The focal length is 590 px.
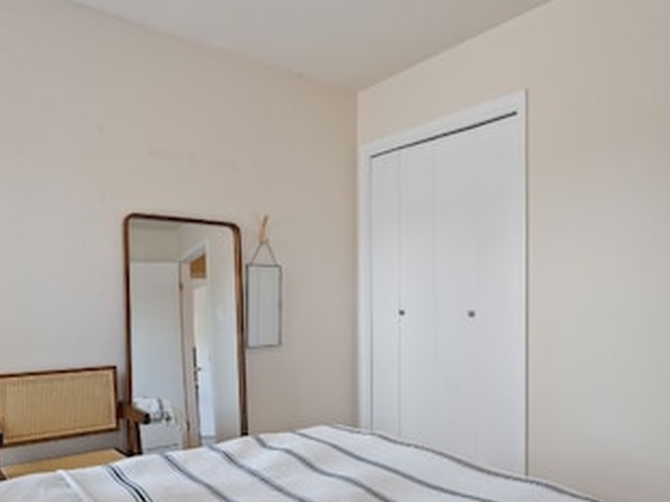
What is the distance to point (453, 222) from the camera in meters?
3.21

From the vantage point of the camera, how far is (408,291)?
11.5 ft

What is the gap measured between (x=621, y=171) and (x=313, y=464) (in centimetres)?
170

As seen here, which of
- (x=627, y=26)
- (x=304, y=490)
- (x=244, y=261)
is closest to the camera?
(x=304, y=490)

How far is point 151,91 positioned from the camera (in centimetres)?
328

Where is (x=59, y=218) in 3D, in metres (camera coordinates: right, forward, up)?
(-1.21, 3.00, 0.13)

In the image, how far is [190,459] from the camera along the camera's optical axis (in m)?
1.86

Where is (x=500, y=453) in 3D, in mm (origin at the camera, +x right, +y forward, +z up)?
(849, 2814, -1033)

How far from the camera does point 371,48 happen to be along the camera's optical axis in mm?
3343

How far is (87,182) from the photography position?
3.08m

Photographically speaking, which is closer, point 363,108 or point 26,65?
point 26,65

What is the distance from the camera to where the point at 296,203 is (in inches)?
146

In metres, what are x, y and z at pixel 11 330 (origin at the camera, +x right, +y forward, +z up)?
(-1.37, 2.86, -0.37)

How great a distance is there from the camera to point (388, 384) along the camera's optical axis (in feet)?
11.8

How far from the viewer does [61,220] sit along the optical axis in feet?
9.86

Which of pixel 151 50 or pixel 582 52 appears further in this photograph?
pixel 151 50

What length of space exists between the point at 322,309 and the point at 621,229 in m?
1.98

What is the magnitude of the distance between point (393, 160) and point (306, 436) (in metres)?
2.08

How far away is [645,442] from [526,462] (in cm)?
65

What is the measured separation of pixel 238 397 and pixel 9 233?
51.6 inches

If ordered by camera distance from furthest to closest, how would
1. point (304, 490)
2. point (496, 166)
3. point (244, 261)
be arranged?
point (244, 261) > point (496, 166) > point (304, 490)

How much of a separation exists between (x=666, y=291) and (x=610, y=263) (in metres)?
0.28
